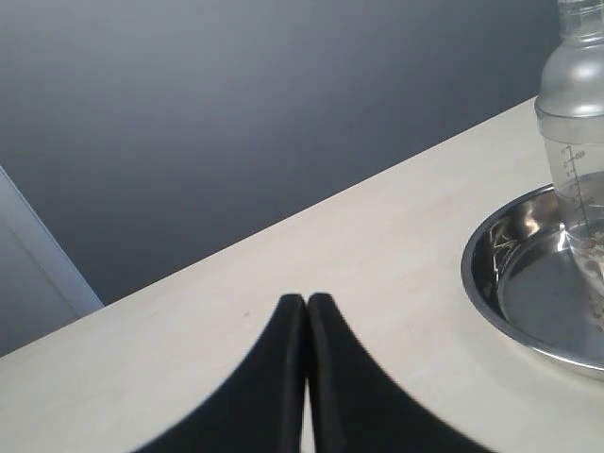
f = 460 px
measured depth of the dish - 409 millimeters
distance from camera to the bottle - 288 millimeters
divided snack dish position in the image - Divided snack dish not found
